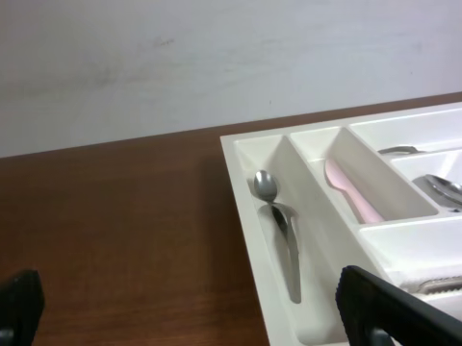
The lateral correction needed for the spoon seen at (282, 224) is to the right.
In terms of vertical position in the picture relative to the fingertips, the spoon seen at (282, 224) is further up.
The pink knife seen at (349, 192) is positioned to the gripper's right.
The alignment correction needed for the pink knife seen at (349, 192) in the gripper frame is 19.3 centimeters right and 11.6 centimeters down.
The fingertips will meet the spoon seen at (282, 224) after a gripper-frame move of 10.1 centimeters right, 13.3 centimeters down and 21.9 centimeters forward.
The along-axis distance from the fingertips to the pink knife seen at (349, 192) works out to 26.2 centimeters.
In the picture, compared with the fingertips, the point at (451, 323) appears lower.
